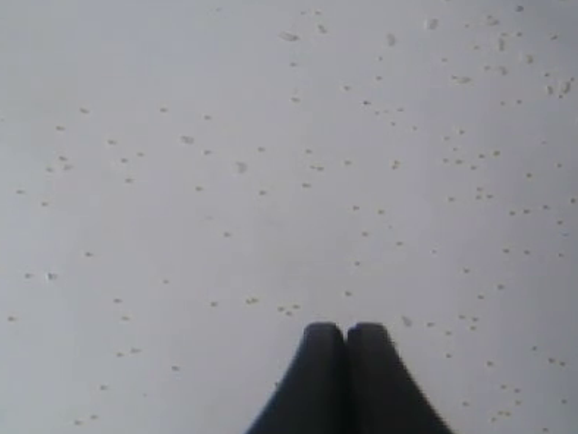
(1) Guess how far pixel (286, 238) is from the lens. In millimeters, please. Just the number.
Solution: 291
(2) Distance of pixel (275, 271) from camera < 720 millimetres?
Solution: Yes
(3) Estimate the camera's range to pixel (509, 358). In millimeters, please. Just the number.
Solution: 295
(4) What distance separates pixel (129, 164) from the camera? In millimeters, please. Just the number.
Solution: 288
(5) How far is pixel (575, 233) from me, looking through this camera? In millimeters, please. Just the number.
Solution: 300
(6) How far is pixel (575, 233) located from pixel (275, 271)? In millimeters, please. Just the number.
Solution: 128
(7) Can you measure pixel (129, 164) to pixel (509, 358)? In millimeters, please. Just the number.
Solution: 172
